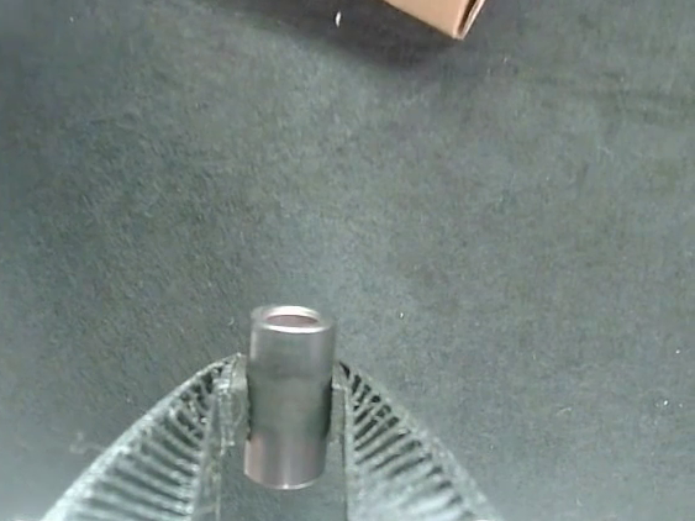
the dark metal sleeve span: 0.041 m.
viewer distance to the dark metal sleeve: 0.121 m.
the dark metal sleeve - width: 0.018 m.
